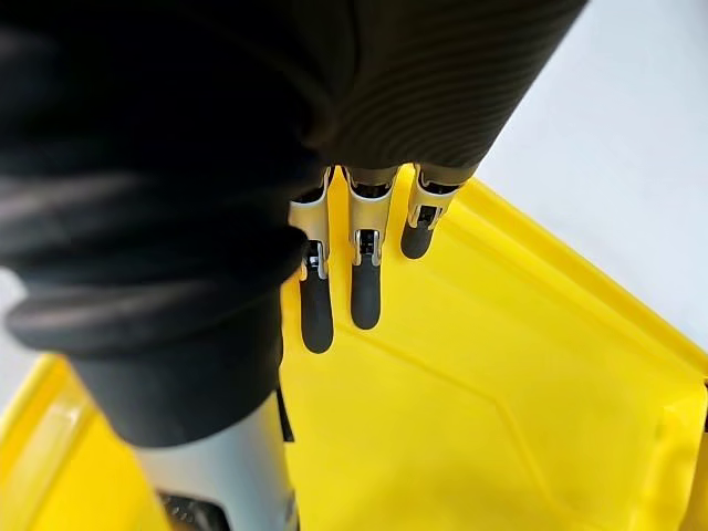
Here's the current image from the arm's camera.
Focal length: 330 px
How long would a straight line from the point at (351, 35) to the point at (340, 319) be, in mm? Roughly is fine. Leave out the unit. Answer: 126
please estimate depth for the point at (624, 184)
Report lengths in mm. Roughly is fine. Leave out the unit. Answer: 260
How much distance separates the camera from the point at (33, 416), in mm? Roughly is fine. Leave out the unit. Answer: 111
